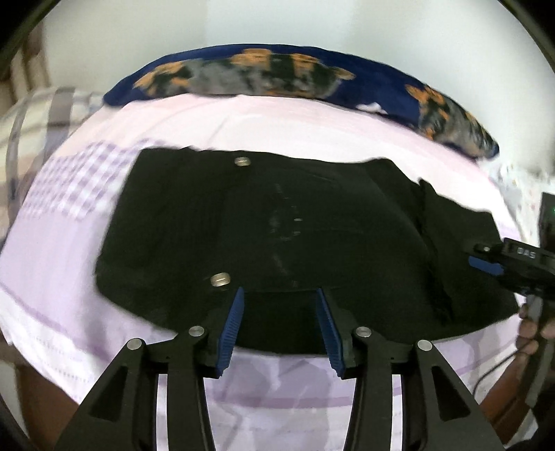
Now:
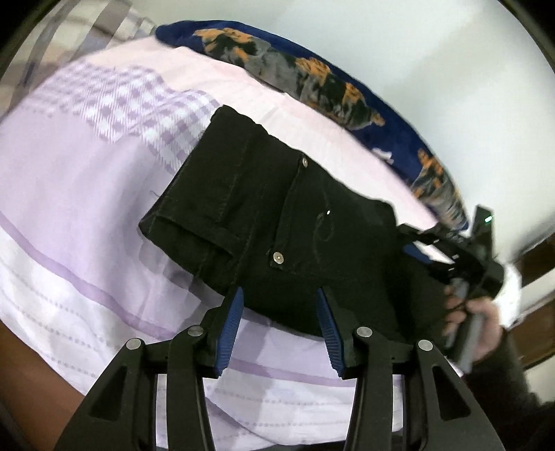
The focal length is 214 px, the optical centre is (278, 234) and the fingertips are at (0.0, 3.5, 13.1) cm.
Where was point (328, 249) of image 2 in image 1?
[296, 248]
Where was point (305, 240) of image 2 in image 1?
[258, 248]
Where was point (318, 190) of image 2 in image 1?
[268, 184]
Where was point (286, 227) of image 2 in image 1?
[231, 241]
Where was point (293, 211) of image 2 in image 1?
[236, 222]
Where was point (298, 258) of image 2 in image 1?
[251, 272]
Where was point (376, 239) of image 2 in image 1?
[367, 210]
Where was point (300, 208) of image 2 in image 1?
[245, 214]
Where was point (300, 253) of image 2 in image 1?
[254, 265]
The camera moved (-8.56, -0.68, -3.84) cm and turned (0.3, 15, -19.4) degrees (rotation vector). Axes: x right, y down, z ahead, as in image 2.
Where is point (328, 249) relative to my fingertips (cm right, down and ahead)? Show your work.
Match in image 1: (296, 248)
Lens distortion: small
Corrected for the turn = (296, 248) rotated by (-0.3, -15, 19.4) degrees = (235, 245)
Disparity in x = 235 − 328 = -93 px
Pixels from centre = 235 − 278 = -43 px
Depth = (focal length × move right − pixels from centre × move ahead) / disparity = (214 × (-8.56) − (-43) × (-3.84)) / (-93) = (-1831.84 − 165.12) / (-93) = -1996.96 / (-93) = 21.5 cm
Right of the camera = (x − centre x) × depth / focal length = (328 − 278) × 21.5 / 214 = 5.0 cm
Down from the camera = (y − centre y) × depth / focal length = (249 − 234) × 21.5 / 214 = 1.5 cm
Offset = (right, down, depth) − fingertips = (5.0, 1.5, 21.5) − (0.0, 3.5, 13.1) = (5.0, -2.0, 8.4) cm
Between the fingers? no
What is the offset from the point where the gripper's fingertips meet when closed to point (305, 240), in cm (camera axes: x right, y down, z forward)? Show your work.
Match in image 1: (258, 248)
Lens distortion: small
Corrected for the turn = (258, 248) rotated by (-0.3, -15, 19.4) degrees = (196, 232)
Disparity in x = 196 − 305 = -109 px
Pixels from centre = 196 − 278 = -82 px
Depth = (focal length × move right − pixels from centre × move ahead) / disparity = (214 × (-8.56) − (-82) × (-3.84)) / (-109) = (-1831.84 − 314.88) / (-109) = -2146.72 / (-109) = 19.7 cm
Right of the camera = (x − centre x) × depth / focal length = (305 − 278) × 19.7 / 214 = 2.5 cm
Down from the camera = (y − centre y) × depth / focal length = (240 − 234) × 19.7 / 214 = 0.6 cm
Offset = (right, down, depth) − fingertips = (2.5, 0.6, 19.7) − (0.0, 3.5, 13.1) = (2.5, -2.9, 6.6) cm
Between the fingers? no
